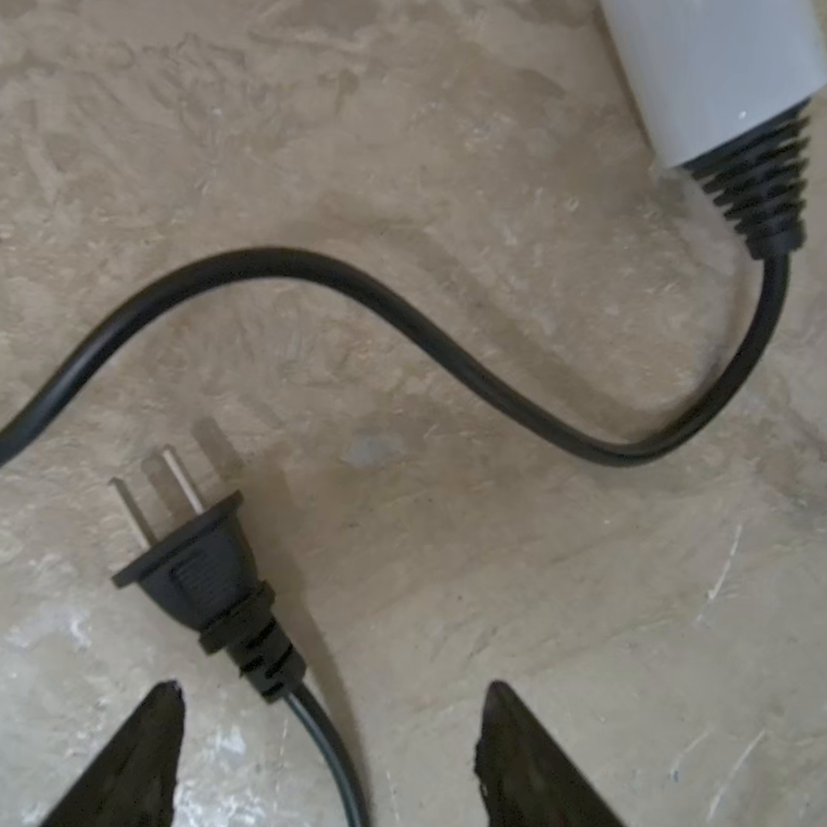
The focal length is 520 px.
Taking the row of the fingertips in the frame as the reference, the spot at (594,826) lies below it.
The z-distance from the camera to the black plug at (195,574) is 0.102 m.
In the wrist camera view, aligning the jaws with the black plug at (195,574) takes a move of 0.028 m to the left and 0.017 m up.
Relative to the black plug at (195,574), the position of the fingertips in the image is lower.
